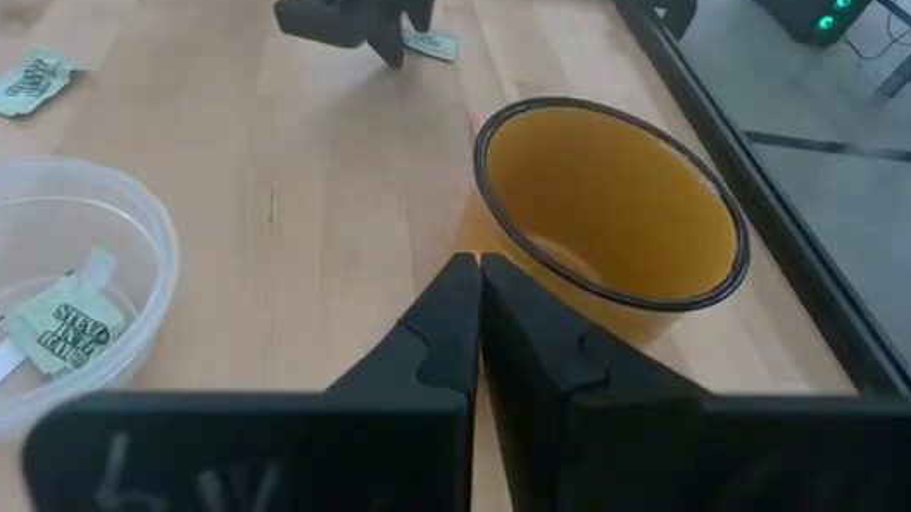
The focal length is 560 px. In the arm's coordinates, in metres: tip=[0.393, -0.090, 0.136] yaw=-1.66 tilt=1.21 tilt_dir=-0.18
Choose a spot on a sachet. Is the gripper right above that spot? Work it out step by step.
Sachet: pixel (66, 324)
Going straight down, the gripper lands: below the image
Offset right in the image ≈ -0.125 m
Offset up in the image ≈ 0.061 m
Image right, in the arm's axes = (cos(yaw), sin(yaw)) = (cos(-1.66), sin(-1.66)) = (-0.089, -0.996)
Image up, in the arm's axes = (-sin(yaw), cos(yaw)) = (0.996, -0.089)
Move = offset right × image right + offset up × image up = -0.125 × (-0.089, -0.996) + 0.061 × (0.996, -0.089) = (0.072, 0.119) m
New position = tip + move = (0.393, -0.090) + (0.072, 0.119) = (0.465, 0.029) m
Length of the move = √(0.072² + 0.119²) = 0.139 m
Lined up (within 0.02 m)? 0.139 ≥ 0.02, so no
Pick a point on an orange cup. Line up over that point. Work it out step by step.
Orange cup: pixel (611, 219)
Going straight down, the gripper lands: below the image
Offset right in the image ≈ 0.105 m
Offset up in the image ≈ 0.131 m
Image right, in the arm's axes = (cos(yaw), sin(yaw)) = (cos(-1.66), sin(-1.66)) = (-0.089, -0.996)
Image up, in the arm's axes = (-sin(yaw), cos(yaw)) = (0.996, -0.089)
Move = offset right × image right + offset up × image up = 0.105 × (-0.089, -0.996) + 0.131 × (0.996, -0.089) = (0.121, -0.116) m
New position = tip + move = (0.393, -0.090) + (0.121, -0.116) = (0.514, -0.206) m
Length of the move = √(0.121² + (-0.116)²) = 0.168 m
Lined up before the move (within 0.02 m)? 0.168 ≥ 0.02, so no
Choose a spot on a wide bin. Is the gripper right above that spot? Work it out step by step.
Wide bin: pixel (18, 288)
Going straight down, the gripper lands: below the image
Offset right in the image ≈ -0.153 m
Offset up in the image ≈ 0.080 m
Image right, in the arm's axes = (cos(yaw), sin(yaw)) = (cos(-1.66), sin(-1.66)) = (-0.089, -0.996)
Image up, in the arm's axes = (-sin(yaw), cos(yaw)) = (0.996, -0.089)
Move = offset right × image right + offset up × image up = -0.153 × (-0.089, -0.996) + 0.080 × (0.996, -0.089) = (0.093, 0.145) m
New position = tip + move = (0.393, -0.090) + (0.093, 0.145) = (0.486, 0.055) m
Length of the move = √(0.093² + 0.145²) = 0.172 m
Lined up (within 0.02 m)? 0.172 ≥ 0.02, so no
